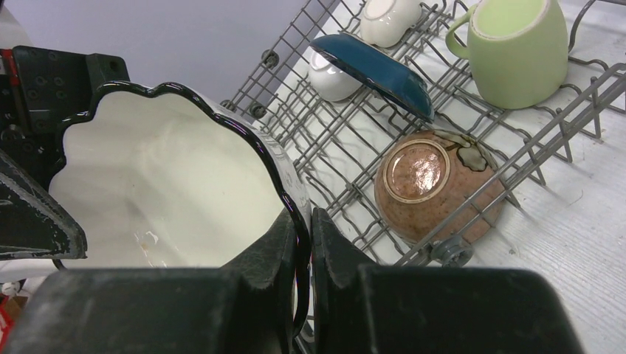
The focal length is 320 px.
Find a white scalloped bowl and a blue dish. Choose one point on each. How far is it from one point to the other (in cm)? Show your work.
White scalloped bowl: pixel (390, 16), depth: about 46.3 cm
Blue dish: pixel (357, 58), depth: about 31.0 cm
Difference across the image: about 13.8 cm
Depth difference = 46.3 - 31.0 = 15.3 cm
Total distance = sqrt(difference across the image^2 + depth difference^2) = sqrt(13.8^2 + 15.3^2) = 20.6 cm
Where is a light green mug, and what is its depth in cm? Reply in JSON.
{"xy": [516, 49], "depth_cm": 26.2}
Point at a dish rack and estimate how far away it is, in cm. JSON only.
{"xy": [327, 139], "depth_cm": 50.5}
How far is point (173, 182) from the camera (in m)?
0.166
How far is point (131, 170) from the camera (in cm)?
15.9
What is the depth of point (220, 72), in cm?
65.6
